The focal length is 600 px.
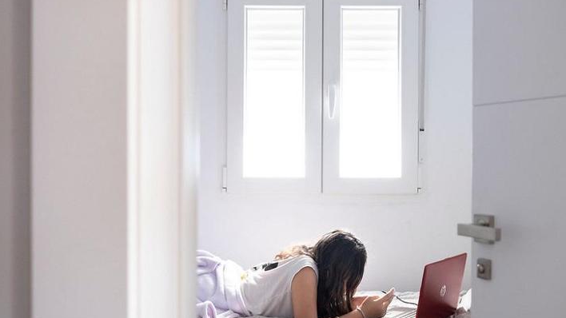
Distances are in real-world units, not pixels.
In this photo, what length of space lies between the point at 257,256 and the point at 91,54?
103 inches

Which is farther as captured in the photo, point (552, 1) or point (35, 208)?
point (552, 1)

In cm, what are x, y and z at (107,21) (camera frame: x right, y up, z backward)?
(-15, 12, -53)

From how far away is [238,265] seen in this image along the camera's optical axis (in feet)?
9.46

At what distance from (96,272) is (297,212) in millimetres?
2561

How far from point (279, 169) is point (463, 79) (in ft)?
3.44

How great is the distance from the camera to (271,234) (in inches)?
121

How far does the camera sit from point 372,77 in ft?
10.0

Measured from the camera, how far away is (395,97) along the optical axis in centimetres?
306

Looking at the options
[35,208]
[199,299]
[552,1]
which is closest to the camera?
[35,208]

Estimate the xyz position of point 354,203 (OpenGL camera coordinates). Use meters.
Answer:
(0.37, -0.23, -3.06)

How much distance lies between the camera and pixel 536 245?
1.09 m

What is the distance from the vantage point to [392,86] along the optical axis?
3.06m

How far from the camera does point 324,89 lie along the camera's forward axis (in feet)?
9.96

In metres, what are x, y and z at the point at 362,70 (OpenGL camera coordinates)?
(0.40, 0.45, -3.04)

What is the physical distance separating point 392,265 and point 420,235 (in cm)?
21

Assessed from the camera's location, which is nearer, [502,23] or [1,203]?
[1,203]

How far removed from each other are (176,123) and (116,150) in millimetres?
89

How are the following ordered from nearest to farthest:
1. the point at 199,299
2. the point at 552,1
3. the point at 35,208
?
1. the point at 35,208
2. the point at 552,1
3. the point at 199,299

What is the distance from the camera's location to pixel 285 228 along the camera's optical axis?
3.07 metres

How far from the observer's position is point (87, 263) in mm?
526

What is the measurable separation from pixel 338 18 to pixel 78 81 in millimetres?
2619
